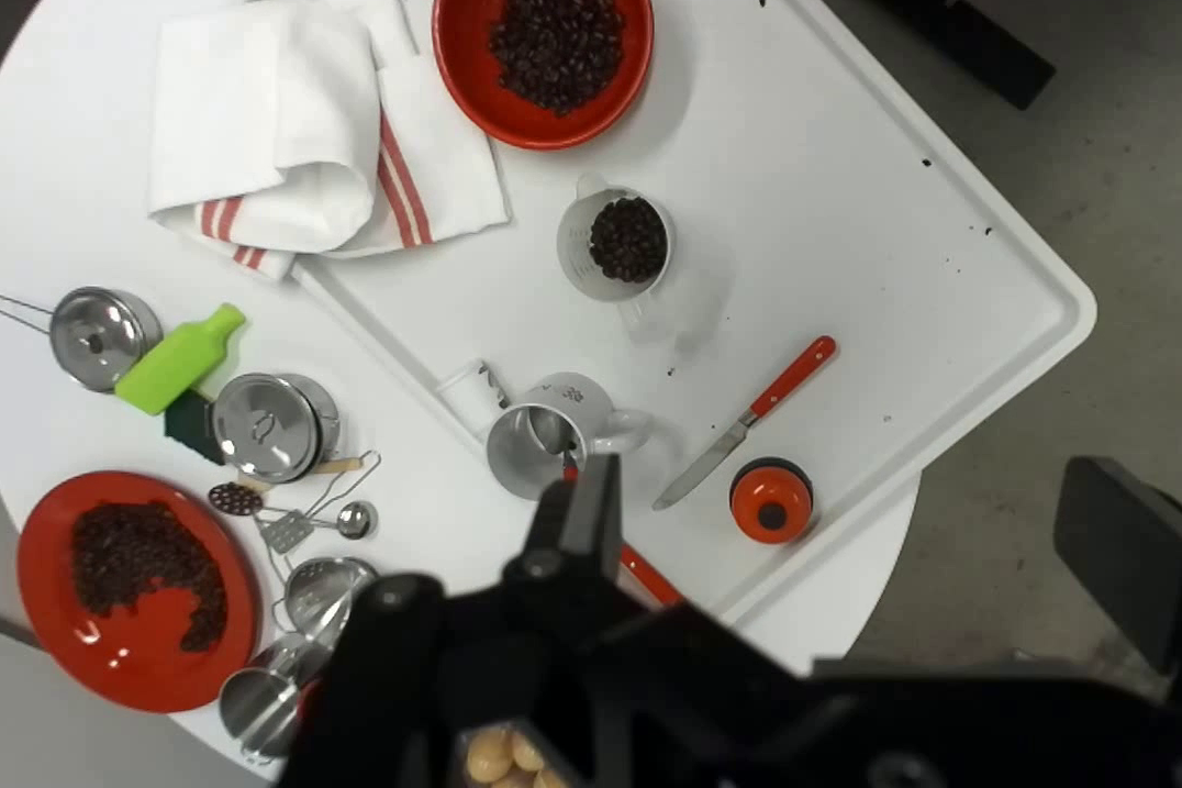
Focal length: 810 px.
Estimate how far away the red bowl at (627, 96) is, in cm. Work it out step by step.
Actual span ≈ 15.7 cm
Edges: (442, 74), (647, 74)
Span in the image = 647 - 442 = 205 px
Distance = focal length · actual span / span in the image = 810 · 15.7 / 205 = 62.0 cm
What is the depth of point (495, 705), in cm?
11.4
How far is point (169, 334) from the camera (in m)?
0.710
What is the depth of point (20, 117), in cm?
71.1
